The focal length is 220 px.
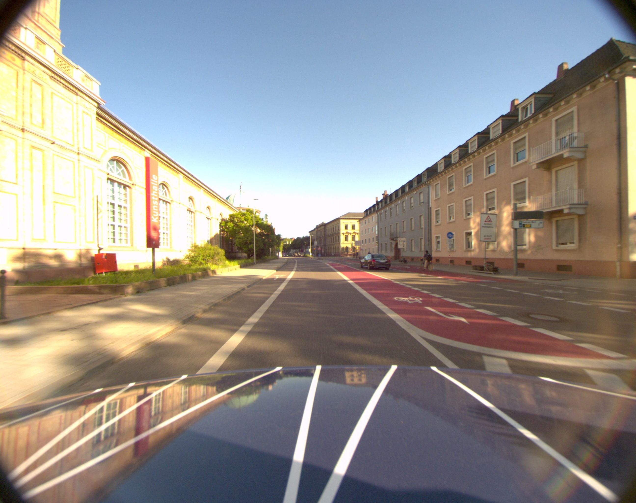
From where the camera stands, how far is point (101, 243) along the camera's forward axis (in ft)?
43.2

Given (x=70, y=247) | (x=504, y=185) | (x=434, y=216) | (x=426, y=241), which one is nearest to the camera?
(x=70, y=247)

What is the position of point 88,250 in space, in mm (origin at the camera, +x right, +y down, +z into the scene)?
(-11663, -185, 11304)

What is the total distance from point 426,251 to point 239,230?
27.0 meters

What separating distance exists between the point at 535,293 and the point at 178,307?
1281cm

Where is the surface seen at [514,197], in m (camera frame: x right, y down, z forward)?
(15.87, -4.58, 18.18)

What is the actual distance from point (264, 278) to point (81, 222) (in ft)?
30.9

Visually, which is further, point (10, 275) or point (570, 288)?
point (570, 288)

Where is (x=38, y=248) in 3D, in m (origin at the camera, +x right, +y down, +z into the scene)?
(-11.70, -0.23, 9.31)

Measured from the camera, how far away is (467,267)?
71.6ft

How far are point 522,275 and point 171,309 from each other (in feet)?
64.3

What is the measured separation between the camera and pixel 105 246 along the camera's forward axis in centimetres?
1335

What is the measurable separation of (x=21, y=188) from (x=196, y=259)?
1003 centimetres

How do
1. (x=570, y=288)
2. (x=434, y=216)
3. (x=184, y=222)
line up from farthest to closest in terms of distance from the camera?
1. (x=434, y=216)
2. (x=184, y=222)
3. (x=570, y=288)

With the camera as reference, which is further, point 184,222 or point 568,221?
point 184,222

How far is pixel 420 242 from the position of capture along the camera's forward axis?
33.4 meters

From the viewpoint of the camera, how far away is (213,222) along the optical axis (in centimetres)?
3058

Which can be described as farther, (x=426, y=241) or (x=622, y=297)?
(x=426, y=241)

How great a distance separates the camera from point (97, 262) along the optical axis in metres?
11.3

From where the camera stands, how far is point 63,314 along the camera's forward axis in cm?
580

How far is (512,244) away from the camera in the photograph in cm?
1843

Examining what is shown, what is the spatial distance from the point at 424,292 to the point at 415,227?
28908 mm

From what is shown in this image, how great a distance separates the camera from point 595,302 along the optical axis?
6970mm
